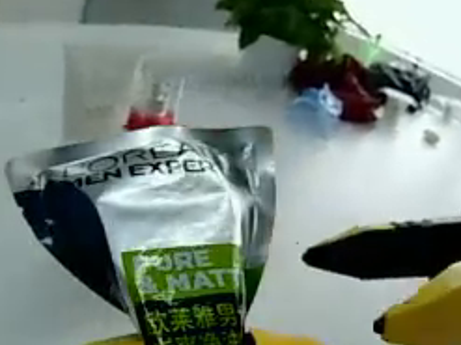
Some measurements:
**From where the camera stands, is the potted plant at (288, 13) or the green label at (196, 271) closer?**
The green label

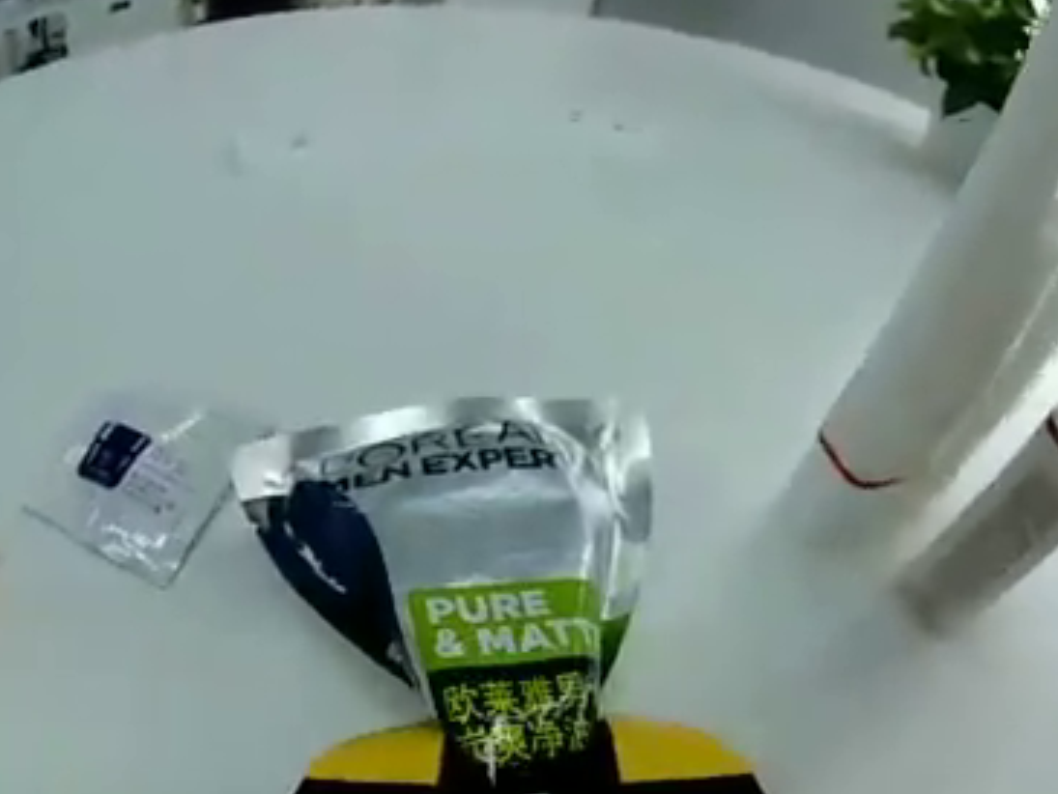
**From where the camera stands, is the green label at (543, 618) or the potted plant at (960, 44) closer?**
The green label

